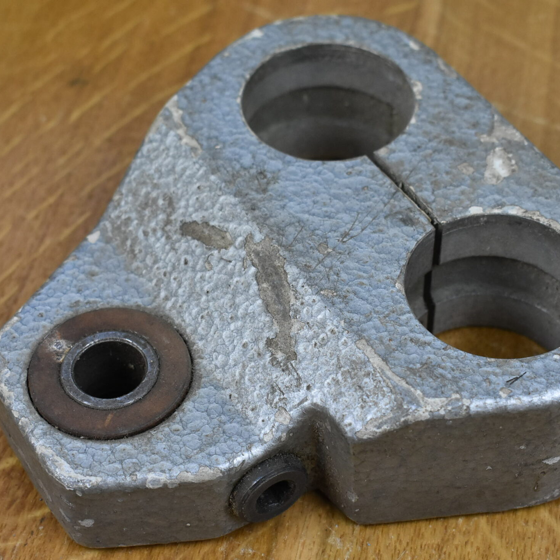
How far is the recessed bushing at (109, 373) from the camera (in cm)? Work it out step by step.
Endpoints: (27, 372), (191, 372)
True size ≈ 2.9 cm
Apparent size = 191 − 27 = 164 px
Focal length ≈ 1470 px
Depth = focal length × true size ÷ apparent size = 1470 × 2.9 ÷ 164 = 26.0 cm
